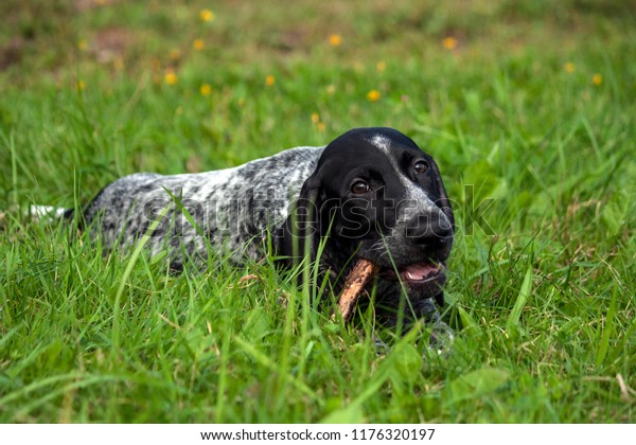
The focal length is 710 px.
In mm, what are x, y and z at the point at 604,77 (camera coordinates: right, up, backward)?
(2852, 1439, -7051)

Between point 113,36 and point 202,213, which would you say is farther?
point 113,36

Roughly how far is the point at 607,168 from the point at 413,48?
502 cm

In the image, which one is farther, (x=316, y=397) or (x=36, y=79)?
(x=36, y=79)

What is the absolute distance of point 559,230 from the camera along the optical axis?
14.0 ft

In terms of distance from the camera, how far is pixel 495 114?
631 cm

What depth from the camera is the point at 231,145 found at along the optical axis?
579cm

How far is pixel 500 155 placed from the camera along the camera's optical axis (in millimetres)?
4980

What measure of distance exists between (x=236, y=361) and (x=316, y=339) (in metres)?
0.39

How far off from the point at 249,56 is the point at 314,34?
1.67 metres

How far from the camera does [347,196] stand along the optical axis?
3.40 m

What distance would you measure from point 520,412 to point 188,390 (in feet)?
3.83

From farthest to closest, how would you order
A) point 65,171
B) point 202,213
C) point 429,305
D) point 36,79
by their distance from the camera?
point 36,79
point 65,171
point 202,213
point 429,305

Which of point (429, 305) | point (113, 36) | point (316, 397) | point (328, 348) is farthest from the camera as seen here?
point (113, 36)

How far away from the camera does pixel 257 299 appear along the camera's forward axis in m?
3.19

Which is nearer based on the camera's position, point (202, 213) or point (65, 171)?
point (202, 213)

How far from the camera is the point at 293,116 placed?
6586 millimetres

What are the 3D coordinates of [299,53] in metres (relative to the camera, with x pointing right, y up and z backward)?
(-0.25, 2.29, -9.59)

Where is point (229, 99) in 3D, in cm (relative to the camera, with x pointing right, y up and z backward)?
(-87, 121, -693)

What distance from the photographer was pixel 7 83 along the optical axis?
845 centimetres

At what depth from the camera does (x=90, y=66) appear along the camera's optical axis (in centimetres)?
887

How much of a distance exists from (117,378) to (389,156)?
1.71 m

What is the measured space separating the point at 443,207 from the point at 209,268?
121 cm
